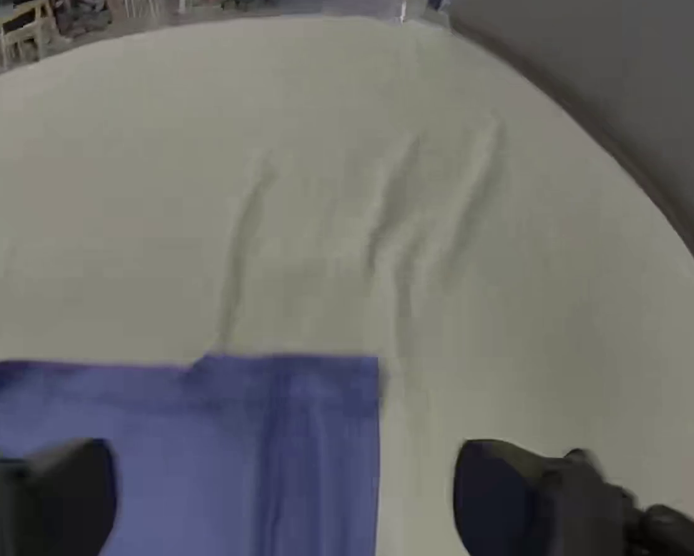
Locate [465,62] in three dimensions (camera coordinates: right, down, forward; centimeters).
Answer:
(29.1, -48.7, 70.1)

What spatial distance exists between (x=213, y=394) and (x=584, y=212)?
1.489 ft

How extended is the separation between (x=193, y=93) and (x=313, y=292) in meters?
0.434

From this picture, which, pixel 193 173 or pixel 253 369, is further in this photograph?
pixel 193 173

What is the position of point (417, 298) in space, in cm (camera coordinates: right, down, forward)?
(5.6, 1.6, 27.8)

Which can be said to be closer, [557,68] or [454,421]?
[454,421]

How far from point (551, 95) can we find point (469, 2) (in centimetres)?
45.6

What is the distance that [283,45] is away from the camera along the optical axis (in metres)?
0.666

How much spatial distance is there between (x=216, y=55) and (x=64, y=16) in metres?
4.157

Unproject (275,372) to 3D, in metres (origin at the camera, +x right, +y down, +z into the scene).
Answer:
(-0.045, 0.062, 0.223)

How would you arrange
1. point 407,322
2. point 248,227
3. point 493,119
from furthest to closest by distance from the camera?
point 493,119, point 248,227, point 407,322

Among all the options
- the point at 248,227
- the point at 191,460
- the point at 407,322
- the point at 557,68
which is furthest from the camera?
the point at 557,68

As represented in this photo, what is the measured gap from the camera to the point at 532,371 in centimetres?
24.9

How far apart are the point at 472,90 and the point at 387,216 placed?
42.4cm

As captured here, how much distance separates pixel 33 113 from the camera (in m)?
0.458

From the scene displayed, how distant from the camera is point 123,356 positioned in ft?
0.705

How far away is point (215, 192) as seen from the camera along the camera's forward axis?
33.0 centimetres

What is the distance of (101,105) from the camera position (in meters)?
0.459

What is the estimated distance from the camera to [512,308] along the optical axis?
0.927 ft

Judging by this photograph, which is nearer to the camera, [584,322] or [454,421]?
[454,421]

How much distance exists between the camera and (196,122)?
42.1 centimetres

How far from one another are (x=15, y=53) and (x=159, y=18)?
176.9 cm

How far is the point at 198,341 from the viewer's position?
23.2 centimetres
